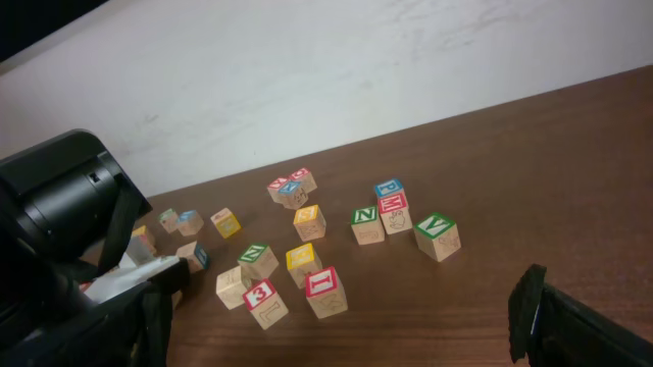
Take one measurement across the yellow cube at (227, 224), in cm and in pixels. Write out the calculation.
Physical size ≈ 3.9 cm
Edge pixels: (219, 212), (233, 233)
Size in the image = sqrt((233 - 219)^2 + (233 - 212)^2) = 25 px
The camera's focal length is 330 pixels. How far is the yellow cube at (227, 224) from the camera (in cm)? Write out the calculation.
Depth = focal length * physical size / size in the image = 330 * 3.9 / 25 = 51.5 cm
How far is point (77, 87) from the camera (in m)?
0.695
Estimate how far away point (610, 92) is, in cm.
46.3
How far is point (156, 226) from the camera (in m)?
0.639
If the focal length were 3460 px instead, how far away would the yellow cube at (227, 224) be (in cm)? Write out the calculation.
Depth = focal length * physical size / size in the image = 3460 * 3.9 / 25 = 539.8 cm
